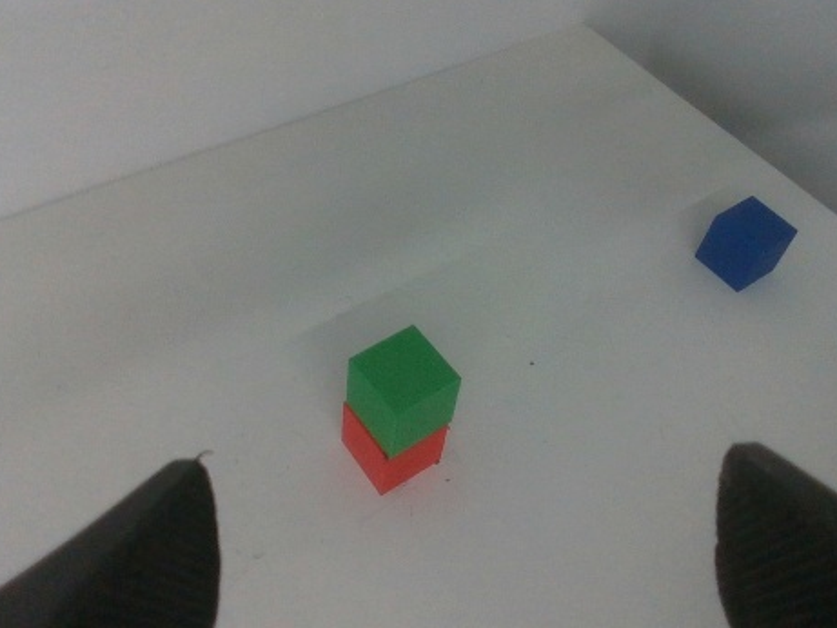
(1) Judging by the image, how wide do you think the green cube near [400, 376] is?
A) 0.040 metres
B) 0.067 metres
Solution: B) 0.067 metres
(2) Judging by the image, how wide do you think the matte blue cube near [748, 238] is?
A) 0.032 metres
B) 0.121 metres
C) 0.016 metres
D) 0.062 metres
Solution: D) 0.062 metres
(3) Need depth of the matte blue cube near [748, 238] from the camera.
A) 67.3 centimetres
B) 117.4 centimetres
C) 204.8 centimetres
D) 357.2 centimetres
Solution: A) 67.3 centimetres
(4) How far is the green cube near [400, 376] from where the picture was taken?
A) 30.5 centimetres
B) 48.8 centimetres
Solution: B) 48.8 centimetres
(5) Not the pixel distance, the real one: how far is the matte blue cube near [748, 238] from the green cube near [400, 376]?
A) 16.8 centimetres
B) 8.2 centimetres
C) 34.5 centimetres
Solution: C) 34.5 centimetres
